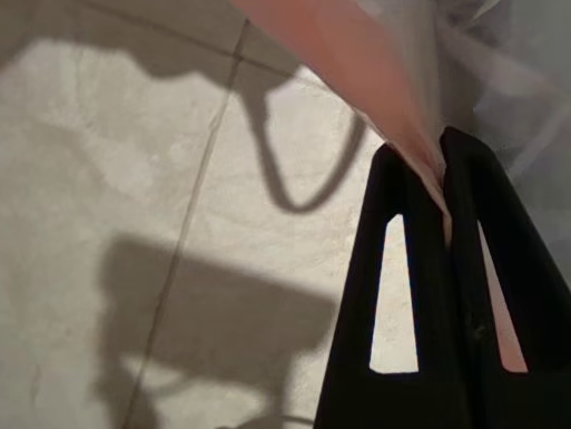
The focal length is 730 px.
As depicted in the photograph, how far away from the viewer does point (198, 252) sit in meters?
0.467

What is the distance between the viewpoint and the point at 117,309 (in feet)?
1.618

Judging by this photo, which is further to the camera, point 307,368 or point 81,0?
point 307,368

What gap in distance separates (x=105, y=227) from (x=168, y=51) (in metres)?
0.123

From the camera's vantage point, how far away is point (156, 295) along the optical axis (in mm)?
485

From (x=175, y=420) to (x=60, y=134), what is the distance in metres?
0.222

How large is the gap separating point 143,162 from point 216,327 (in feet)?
0.405

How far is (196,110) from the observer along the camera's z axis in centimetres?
42.2

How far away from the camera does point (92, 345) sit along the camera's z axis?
1.671ft

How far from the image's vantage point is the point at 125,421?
537 millimetres

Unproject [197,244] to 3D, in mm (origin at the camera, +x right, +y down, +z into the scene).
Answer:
(-54, 18, 464)

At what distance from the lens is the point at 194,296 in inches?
18.99

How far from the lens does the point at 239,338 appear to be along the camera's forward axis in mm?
494

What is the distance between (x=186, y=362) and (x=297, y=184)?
0.515 feet

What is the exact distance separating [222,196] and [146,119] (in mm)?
63

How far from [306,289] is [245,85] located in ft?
0.461

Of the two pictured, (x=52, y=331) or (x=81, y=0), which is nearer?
(x=81, y=0)

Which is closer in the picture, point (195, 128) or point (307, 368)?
point (195, 128)

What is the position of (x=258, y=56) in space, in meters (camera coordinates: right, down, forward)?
(-0.014, -0.088, 0.405)

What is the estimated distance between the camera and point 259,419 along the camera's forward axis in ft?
1.721

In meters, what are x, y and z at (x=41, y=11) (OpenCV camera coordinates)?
(-0.131, -0.111, 0.405)
